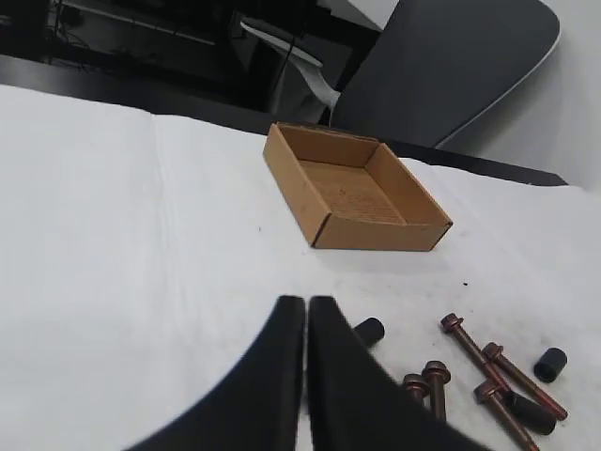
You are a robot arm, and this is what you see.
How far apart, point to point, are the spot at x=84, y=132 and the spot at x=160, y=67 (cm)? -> approx. 190.7 cm
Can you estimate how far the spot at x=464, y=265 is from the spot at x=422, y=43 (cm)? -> approx. 79.7 cm
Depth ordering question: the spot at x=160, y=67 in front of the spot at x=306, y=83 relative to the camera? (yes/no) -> no
